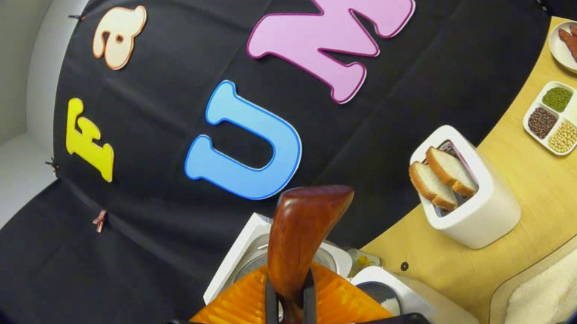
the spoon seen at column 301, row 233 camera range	91 millimetres
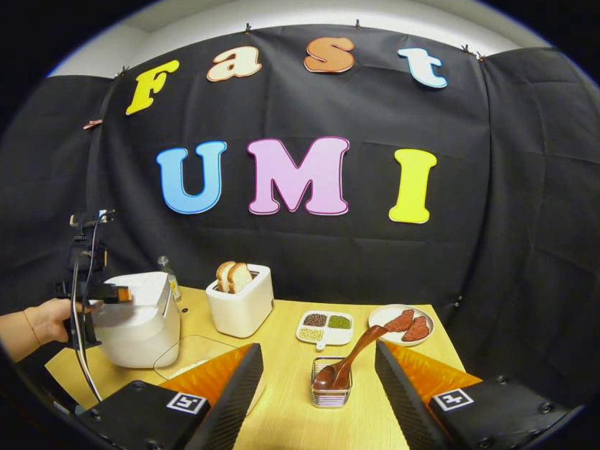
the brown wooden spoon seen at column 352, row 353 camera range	357 millimetres
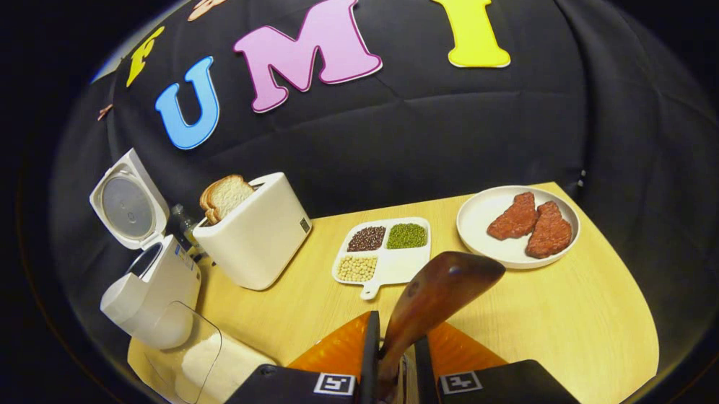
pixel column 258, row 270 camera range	367 millimetres
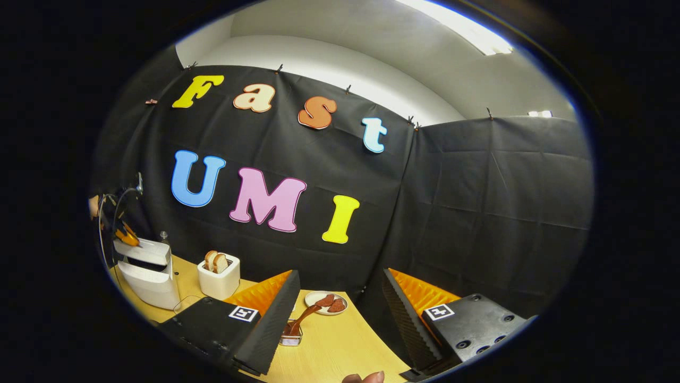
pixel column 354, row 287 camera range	956 millimetres
